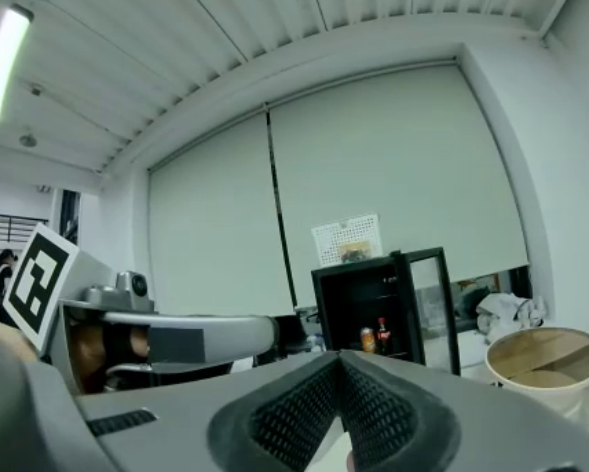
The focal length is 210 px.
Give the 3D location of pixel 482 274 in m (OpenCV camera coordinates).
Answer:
(1.213, 0.246, 1.002)

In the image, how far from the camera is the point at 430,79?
1253 millimetres

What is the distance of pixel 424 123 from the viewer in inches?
49.11

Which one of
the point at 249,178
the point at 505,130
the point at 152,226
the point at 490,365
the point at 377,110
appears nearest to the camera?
the point at 490,365

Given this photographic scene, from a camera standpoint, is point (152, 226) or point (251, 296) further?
point (152, 226)

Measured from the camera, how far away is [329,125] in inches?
60.88

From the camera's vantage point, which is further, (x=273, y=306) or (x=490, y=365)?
(x=273, y=306)

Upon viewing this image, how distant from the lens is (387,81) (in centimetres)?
139.5

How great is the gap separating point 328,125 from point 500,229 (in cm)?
149.2

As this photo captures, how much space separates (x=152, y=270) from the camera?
2.26m

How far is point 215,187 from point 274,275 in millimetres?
1004

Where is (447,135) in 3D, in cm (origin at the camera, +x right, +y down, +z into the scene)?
(106.6, -75.8, 117.1)

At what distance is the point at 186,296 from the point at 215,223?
0.79 m

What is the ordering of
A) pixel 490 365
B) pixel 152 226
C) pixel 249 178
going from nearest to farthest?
1. pixel 490 365
2. pixel 249 178
3. pixel 152 226

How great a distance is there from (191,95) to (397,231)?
228.2 centimetres

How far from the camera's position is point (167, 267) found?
7.023 feet

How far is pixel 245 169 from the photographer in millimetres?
1816

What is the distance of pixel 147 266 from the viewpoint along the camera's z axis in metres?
2.25

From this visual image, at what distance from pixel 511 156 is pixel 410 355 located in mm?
1464

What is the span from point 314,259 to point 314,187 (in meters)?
0.53

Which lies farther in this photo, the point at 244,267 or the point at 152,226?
the point at 152,226

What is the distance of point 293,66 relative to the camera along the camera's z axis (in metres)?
1.48

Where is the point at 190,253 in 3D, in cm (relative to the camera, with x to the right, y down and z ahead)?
(-101.1, 16.3, 199.6)
